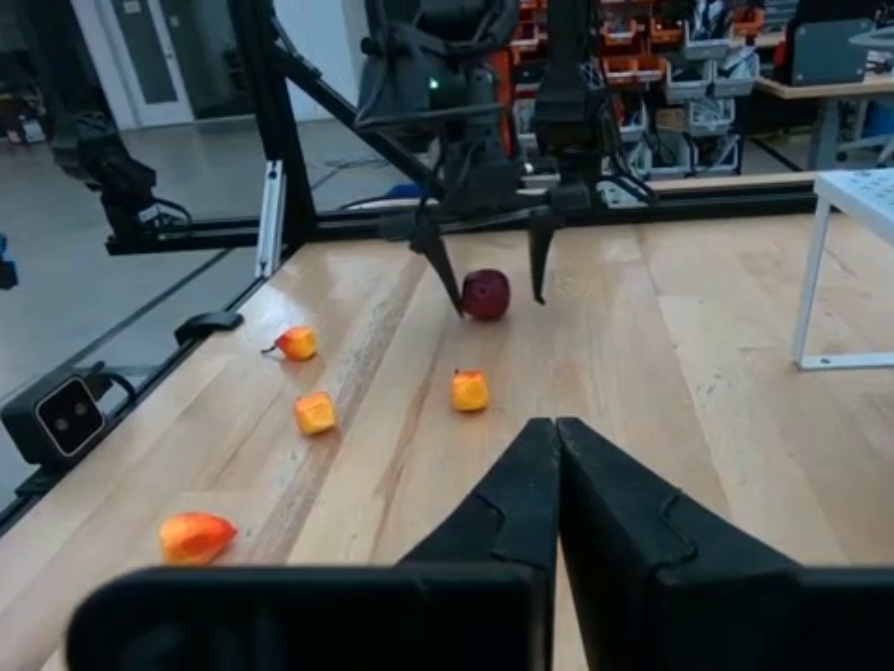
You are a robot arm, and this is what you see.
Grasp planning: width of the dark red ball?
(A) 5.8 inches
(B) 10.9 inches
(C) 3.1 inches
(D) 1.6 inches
(D) 1.6 inches
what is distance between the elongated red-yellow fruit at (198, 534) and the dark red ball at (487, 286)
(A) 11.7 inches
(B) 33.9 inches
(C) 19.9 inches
(A) 11.7 inches
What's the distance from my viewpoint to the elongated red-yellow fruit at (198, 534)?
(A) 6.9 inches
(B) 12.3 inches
(B) 12.3 inches
